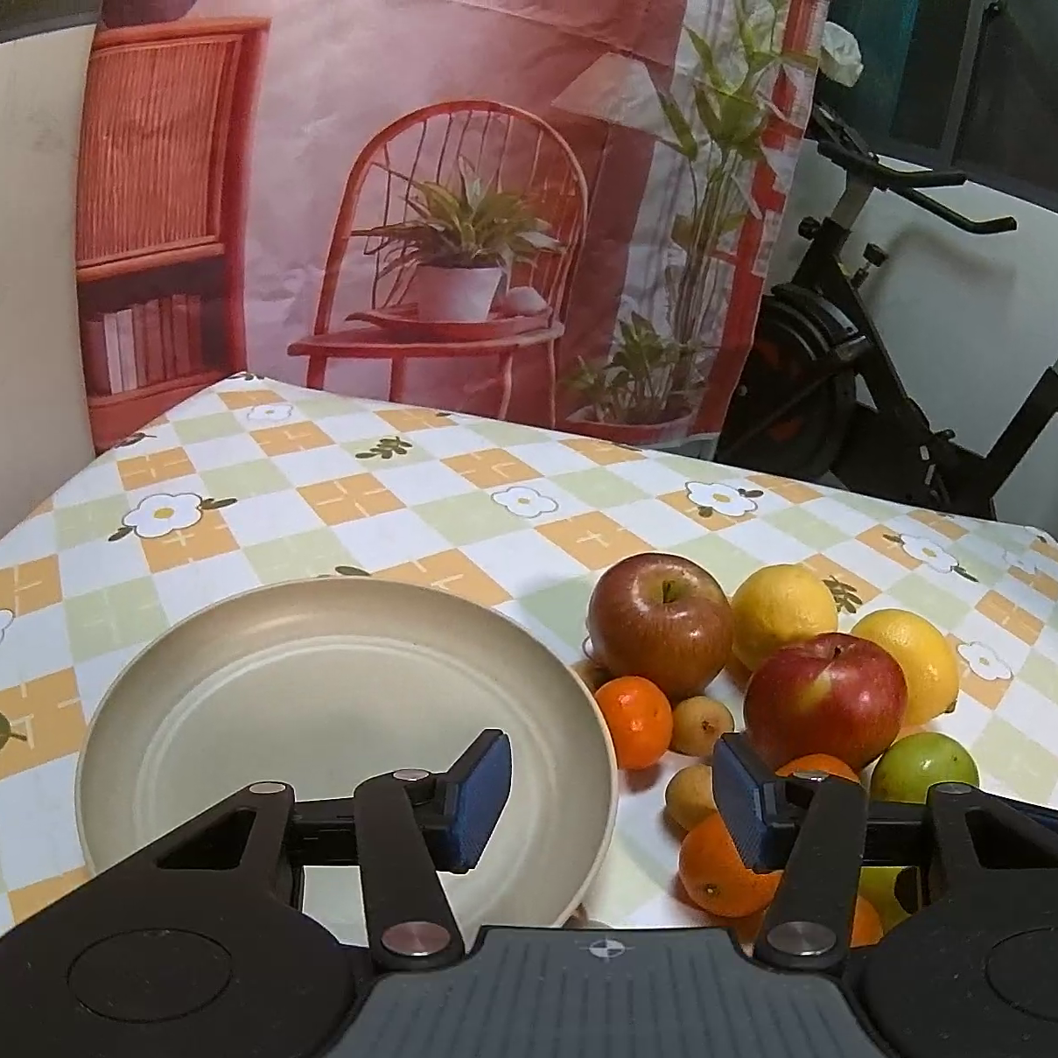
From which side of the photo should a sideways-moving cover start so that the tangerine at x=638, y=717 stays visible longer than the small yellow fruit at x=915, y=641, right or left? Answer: right
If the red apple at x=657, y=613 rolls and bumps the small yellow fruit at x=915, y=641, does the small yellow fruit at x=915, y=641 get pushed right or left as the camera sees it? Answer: right
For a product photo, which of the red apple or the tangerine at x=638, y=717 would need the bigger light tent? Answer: the red apple
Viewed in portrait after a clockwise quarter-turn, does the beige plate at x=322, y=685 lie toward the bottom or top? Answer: top
